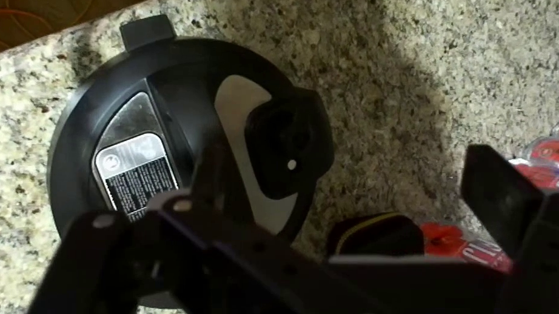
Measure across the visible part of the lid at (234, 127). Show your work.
Real size ~ 21.1 cm
Edge pixels: (57, 125), (331, 129)
Size in the image = sqrt((331 - 57)**2 + (129 - 125)**2) = 274 px
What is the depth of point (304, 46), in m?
0.416
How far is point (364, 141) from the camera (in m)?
0.463
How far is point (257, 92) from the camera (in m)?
0.348
